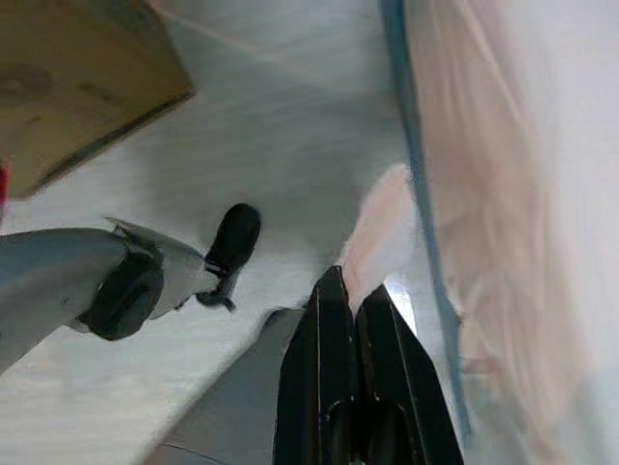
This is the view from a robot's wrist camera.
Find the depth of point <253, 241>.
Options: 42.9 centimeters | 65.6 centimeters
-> 65.6 centimeters
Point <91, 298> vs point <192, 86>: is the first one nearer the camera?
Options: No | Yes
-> Yes
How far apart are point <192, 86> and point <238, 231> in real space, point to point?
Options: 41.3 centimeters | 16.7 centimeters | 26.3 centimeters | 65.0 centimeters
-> 26.3 centimeters
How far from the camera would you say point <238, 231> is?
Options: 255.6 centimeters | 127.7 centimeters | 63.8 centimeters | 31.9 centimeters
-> 63.8 centimeters
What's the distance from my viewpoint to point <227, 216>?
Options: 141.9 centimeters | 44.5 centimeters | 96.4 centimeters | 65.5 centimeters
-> 65.5 centimeters
